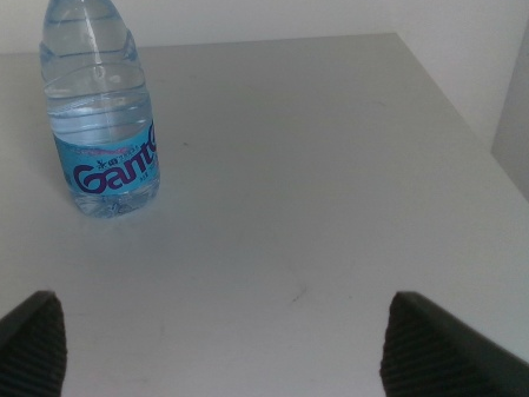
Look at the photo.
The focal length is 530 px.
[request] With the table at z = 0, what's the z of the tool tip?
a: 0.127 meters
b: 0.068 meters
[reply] a
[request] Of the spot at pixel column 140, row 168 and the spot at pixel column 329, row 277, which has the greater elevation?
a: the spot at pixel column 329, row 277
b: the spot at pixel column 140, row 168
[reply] b
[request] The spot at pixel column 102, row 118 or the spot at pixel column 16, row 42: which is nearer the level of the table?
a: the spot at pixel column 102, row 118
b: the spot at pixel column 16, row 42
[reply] b
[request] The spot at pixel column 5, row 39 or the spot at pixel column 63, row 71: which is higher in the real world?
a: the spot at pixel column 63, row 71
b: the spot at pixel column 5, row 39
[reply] a
